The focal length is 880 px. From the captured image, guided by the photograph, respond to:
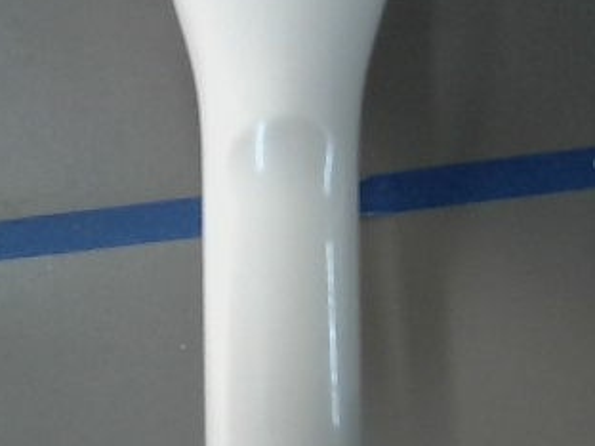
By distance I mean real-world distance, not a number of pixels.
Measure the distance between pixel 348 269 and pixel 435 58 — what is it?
0.07 meters

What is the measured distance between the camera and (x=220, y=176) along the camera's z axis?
136 mm

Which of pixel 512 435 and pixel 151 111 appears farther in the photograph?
pixel 512 435

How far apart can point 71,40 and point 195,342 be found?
0.08m

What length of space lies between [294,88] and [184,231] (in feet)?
0.25

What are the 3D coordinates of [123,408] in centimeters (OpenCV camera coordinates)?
(-4.3, 4.6, 21.5)

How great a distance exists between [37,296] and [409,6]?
106 mm

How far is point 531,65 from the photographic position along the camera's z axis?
0.638 feet

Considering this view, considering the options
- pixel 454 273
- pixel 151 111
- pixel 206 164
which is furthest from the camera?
pixel 454 273

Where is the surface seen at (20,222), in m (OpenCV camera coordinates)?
(-0.063, 0.000, 0.195)

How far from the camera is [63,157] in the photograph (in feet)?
0.62

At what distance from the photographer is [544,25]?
0.19 meters

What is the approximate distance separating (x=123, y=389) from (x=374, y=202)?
2.98 inches

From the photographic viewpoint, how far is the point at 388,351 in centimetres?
21.7

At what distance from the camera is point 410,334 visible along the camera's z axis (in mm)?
216

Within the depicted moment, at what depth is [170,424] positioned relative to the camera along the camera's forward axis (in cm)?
21.8

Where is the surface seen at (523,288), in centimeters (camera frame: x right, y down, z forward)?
(5.3, 1.5, 21.4)

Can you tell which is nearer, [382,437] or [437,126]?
[437,126]

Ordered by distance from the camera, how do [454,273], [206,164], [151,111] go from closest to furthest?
[206,164]
[151,111]
[454,273]

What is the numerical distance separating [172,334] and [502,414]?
8.5 centimetres

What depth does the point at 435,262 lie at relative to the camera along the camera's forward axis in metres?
0.21

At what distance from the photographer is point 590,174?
0.673 feet
